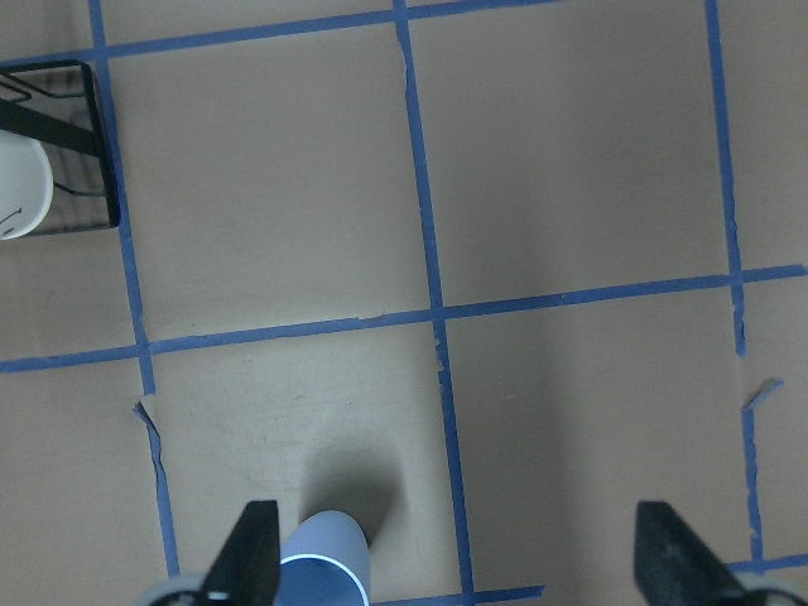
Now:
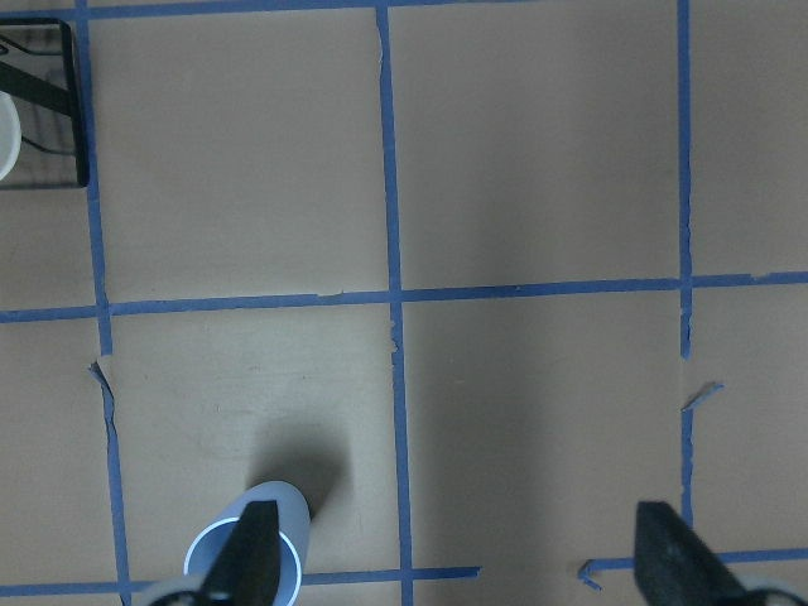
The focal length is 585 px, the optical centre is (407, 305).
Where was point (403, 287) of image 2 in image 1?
[445, 303]
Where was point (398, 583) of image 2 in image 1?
out of view
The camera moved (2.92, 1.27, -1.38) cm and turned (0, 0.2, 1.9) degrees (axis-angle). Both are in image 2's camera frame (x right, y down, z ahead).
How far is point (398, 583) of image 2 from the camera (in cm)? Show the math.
Match in image 1: out of view, so can't triangulate
Depth by eye ≈ 49.8 cm
